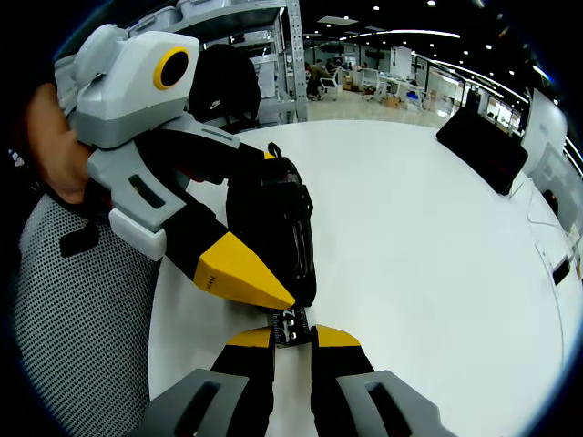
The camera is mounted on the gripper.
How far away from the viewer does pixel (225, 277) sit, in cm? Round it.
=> approximately 8 centimeters
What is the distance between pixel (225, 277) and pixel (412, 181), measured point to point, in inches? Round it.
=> approximately 10 inches
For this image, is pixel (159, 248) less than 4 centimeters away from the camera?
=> no
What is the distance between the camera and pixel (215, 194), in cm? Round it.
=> approximately 25 centimeters
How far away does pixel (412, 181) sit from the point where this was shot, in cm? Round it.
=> approximately 23 centimeters
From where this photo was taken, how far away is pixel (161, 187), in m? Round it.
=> approximately 0.08 meters
